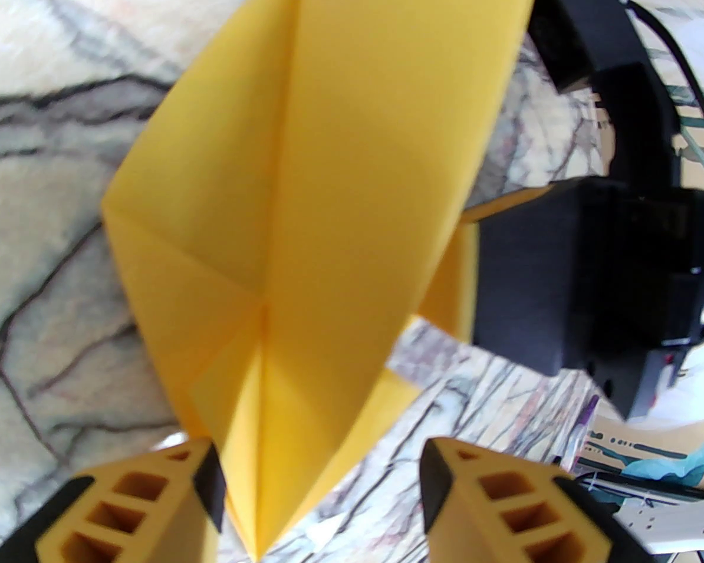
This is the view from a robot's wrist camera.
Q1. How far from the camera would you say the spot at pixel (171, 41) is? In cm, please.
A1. 7.9 centimetres

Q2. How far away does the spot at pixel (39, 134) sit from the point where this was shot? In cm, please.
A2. 6.2 centimetres

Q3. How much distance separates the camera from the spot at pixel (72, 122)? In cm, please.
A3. 6.7 centimetres

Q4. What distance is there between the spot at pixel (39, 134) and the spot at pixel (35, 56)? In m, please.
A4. 0.021 metres

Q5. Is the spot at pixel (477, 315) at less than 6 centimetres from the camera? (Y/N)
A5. N

